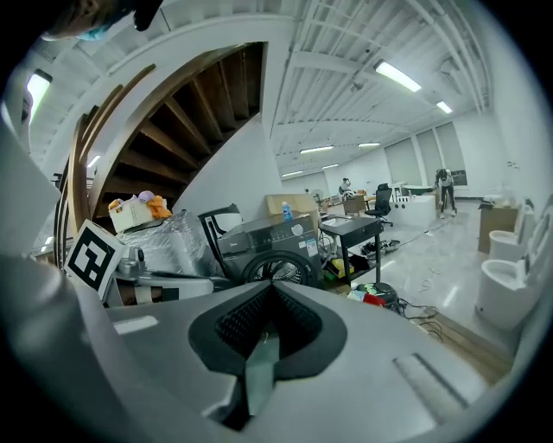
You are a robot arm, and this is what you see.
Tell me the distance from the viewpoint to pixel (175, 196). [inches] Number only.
62.2
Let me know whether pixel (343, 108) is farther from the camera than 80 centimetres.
Yes
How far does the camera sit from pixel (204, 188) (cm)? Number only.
168.6
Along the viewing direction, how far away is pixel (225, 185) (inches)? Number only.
68.9
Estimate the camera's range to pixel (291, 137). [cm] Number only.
306.9
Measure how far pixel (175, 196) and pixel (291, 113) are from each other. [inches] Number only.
96.7
